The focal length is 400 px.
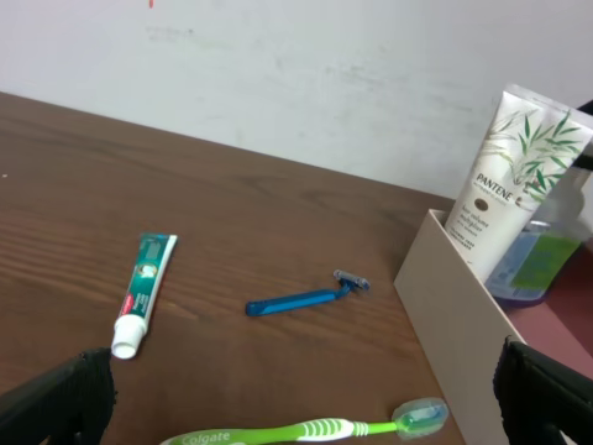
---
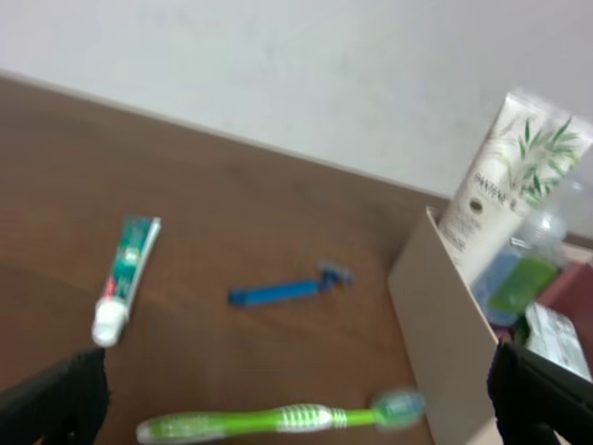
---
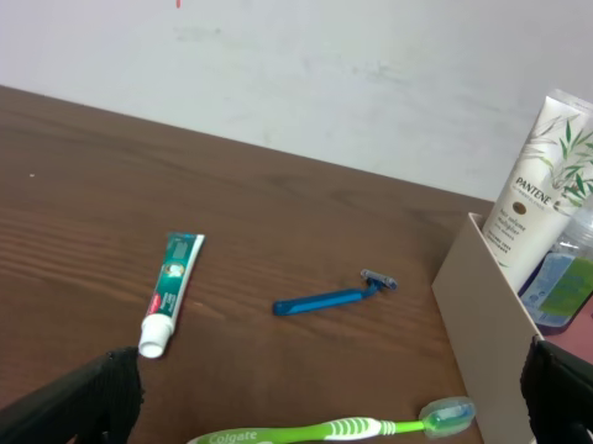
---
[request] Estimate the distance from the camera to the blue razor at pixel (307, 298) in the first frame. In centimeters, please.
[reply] About 35.3 cm
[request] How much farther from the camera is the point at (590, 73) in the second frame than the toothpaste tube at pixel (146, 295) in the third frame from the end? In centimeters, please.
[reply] 25.3 cm
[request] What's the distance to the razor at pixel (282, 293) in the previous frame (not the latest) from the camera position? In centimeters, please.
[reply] About 35.1 cm
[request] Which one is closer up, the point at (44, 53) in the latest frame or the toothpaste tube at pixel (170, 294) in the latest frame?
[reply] The toothpaste tube at pixel (170, 294) in the latest frame
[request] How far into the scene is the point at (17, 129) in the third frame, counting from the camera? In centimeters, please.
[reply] About 49.7 cm
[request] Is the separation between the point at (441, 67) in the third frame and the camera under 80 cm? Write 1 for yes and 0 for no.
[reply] 1
